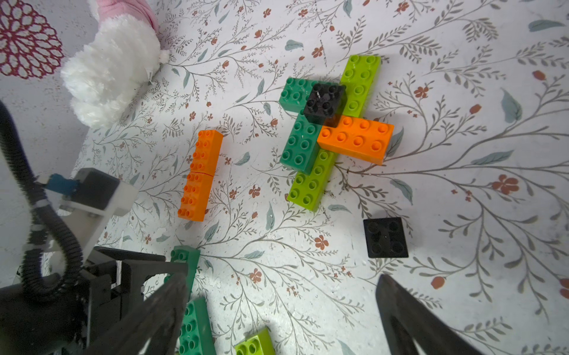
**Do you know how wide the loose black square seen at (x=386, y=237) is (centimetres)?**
3.2

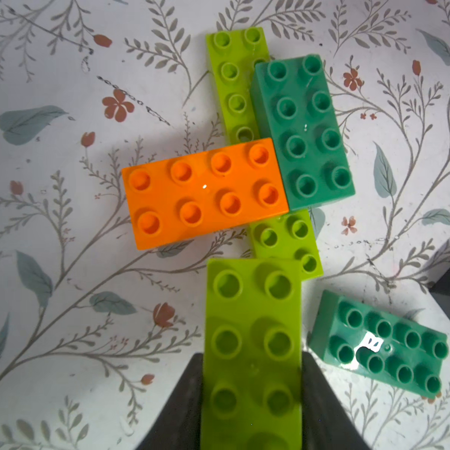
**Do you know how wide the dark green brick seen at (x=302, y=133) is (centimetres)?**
3.3

